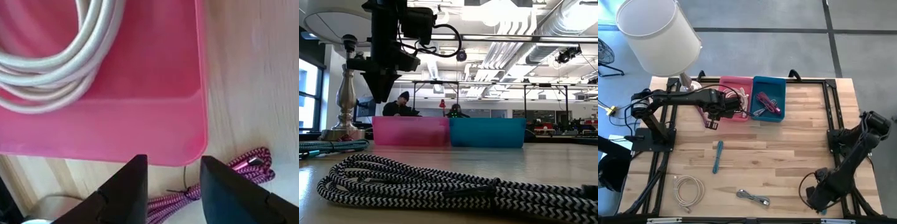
Input: How much distance separates the camera from the spot at pixel column 232, row 39?
A: 181 mm
B: 323 mm
C: 578 mm
Output: A: 181 mm
Input: What's the length of the vector from the spot at pixel column 198, row 98 to the spot at pixel column 260, row 46?
A: 117 mm
B: 53 mm
Output: B: 53 mm
Input: Verify: the spot at pixel column 122, row 8 has smaller depth from the camera than the spot at pixel column 104, row 212.
A: No
B: Yes
Output: A: No
Input: Check which of the spot at pixel column 260, row 46 and the spot at pixel column 70, row 89 is farther from the camera.
A: the spot at pixel column 70, row 89
B: the spot at pixel column 260, row 46
Output: A: the spot at pixel column 70, row 89
Input: What depth would a depth sensor at the camera report for the spot at pixel column 172, row 16?
A: 186 mm
B: 346 mm
Output: A: 186 mm
Input: Let me know the depth of the spot at pixel column 198, row 98.
A: 203 mm
B: 313 mm
C: 132 mm
D: 483 mm
Output: A: 203 mm
Input: How much distance lies between the spot at pixel column 172, row 16 and the spot at pixel column 70, row 89, point to point?
A: 89 mm
B: 262 mm
C: 449 mm
D: 152 mm
Output: A: 89 mm
